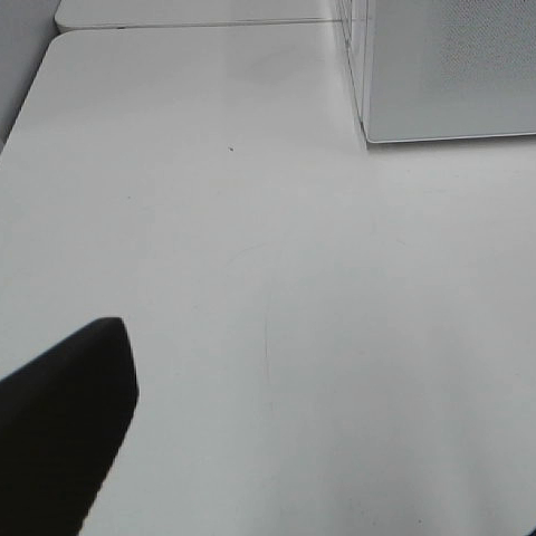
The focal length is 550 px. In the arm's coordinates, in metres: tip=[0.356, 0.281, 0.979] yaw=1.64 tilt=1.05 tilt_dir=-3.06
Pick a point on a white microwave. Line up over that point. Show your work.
White microwave: pixel (444, 67)
Where the gripper would land: below the image
Offset right in the image ≈ 0.085 m
Offset up in the image ≈ 0.375 m
Image right, in the arm's axes = (cos(yaw), sin(yaw)) = (cos(1.64), sin(1.64)) = (-0.069, 0.998)
Image up, in the arm's axes = (-sin(yaw), cos(yaw)) = (-0.998, -0.069)
Move = offset right × image right + offset up × image up = 0.085 × (-0.069, 0.998) + 0.375 × (-0.998, -0.069) = (-0.380, 0.059) m
Target = tip + move = (0.356, 0.281) + (-0.380, 0.059) = (-0.024, 0.340) m
Length of the move = √((-0.380)² + 0.059²) = 0.385 m
Lined up before the move (within 0.02 m)? 0.385 ≥ 0.02, so no
